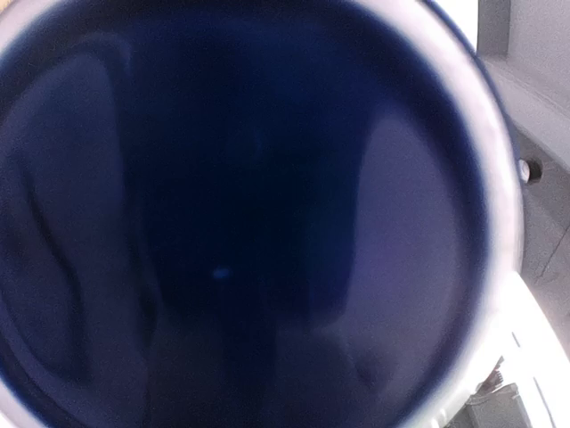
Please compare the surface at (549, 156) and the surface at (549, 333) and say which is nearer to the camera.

the surface at (549, 333)

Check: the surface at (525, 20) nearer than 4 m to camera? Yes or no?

yes

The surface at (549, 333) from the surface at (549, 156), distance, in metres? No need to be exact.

2.5 m

